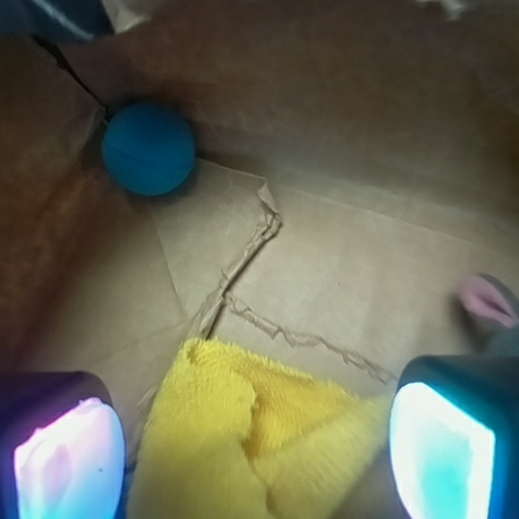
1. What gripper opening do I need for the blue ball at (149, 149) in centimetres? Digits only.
4.1
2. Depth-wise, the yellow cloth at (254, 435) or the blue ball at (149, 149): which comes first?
yellow cloth
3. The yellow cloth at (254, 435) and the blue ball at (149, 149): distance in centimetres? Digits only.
11.5
